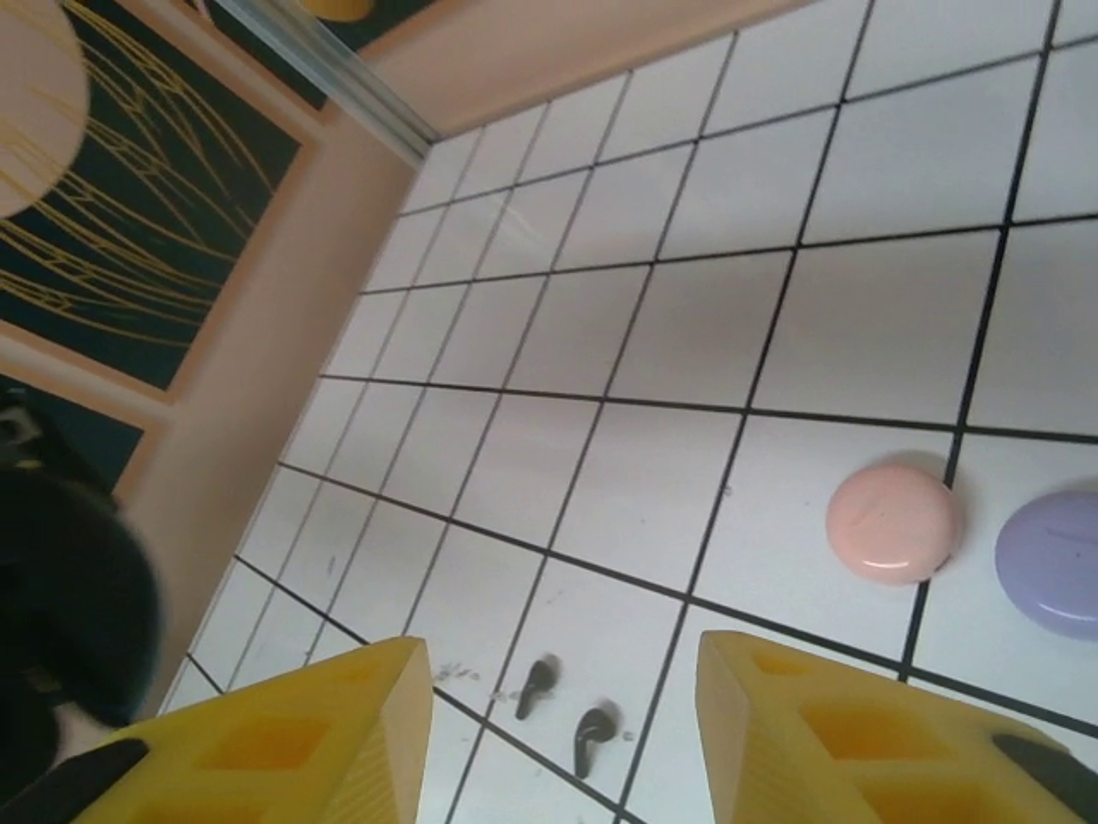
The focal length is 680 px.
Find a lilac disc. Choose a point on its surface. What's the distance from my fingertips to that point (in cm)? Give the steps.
Where the fingertips would meet: pixel (563, 669), depth ≈ 9.3 cm
Lilac disc: pixel (1047, 550), depth ≈ 22.7 cm
Ahead = object depth - fingertip depth = 22.7 - 9.3 = 13.4 cm
Right of the fingertips ≈ 16.7 cm
Down from the fingertips ≈ 1.0 cm
Distance = sqrt(ahead^2 + right^2 + down^2) = sqrt(13.4^2 + 16.7^2 + 1.0^2) = 21.4 cm
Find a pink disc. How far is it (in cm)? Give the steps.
Pixel: (894, 515)
Edges: (875, 579), (912, 468)
Size in the image = sqrt((912 - 875)^2 + (579 - 468)^2) = 117 px
Physical size ≈ 4.6 cm
Distance = focal length * physical size / size in the image = 680 * 4.6 / 117 = 26.7 cm
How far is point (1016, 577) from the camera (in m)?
0.232
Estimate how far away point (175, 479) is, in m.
0.689
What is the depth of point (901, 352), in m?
0.309
